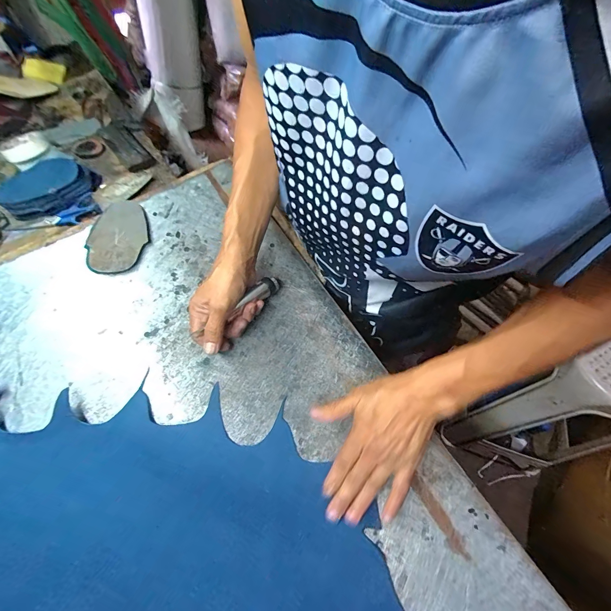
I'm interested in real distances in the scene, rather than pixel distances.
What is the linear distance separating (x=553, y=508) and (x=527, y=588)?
107.2cm

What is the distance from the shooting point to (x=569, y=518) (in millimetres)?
1044

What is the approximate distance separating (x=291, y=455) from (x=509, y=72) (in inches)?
15.20

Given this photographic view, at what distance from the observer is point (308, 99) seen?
0.239 meters

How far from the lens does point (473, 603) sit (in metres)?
0.313

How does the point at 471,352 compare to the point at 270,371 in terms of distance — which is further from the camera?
the point at 270,371

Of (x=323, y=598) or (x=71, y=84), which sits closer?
(x=323, y=598)

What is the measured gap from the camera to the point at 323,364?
423mm

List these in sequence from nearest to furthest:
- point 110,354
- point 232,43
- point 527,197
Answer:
point 527,197
point 110,354
point 232,43

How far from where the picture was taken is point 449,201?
206mm

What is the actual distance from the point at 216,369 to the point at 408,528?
11.48 inches

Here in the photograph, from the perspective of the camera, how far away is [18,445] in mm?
370

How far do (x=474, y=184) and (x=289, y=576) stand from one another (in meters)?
0.396

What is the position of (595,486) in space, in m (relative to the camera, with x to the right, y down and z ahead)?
(0.972, 0.607, 1.044)

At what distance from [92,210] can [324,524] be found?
61.8 centimetres

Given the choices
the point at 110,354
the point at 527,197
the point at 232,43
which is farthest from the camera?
the point at 232,43

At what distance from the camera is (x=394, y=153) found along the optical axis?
0.218 m

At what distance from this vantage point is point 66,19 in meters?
0.759

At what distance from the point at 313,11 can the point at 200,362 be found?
1.240 feet

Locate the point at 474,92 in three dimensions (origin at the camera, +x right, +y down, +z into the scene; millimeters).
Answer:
(87, -110, 161)

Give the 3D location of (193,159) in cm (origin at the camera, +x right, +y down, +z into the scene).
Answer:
(-37.6, -49.0, 104.5)

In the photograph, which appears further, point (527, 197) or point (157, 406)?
point (157, 406)

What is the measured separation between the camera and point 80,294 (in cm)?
47.3
